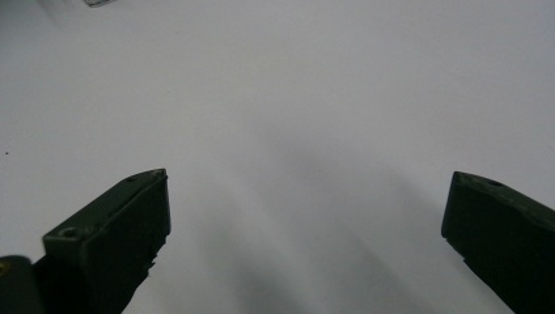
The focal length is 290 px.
**Question:** Can you tell if point column 29, row 67 is closer to the camera than point column 375, row 200?
**Answer:** no

**Question:** I'd like to know the distance between point column 517, row 84 and point column 432, row 69.
**Answer:** It's about 2.0 inches.

**Question:** Check whether the distance from the camera to point column 517, row 84 exceeds 10 inches.
**Answer:** no

**Question:** Determine whether point column 38, row 71 is positioned farther from the camera than point column 507, row 71.
**Answer:** yes

**Question:** Along the viewing direction, how far away is point column 64, row 123?
**Answer:** Somewhere near 7.2 inches.

**Question:** depth of point column 432, row 69
**Answer:** I'd say 7.5 inches.

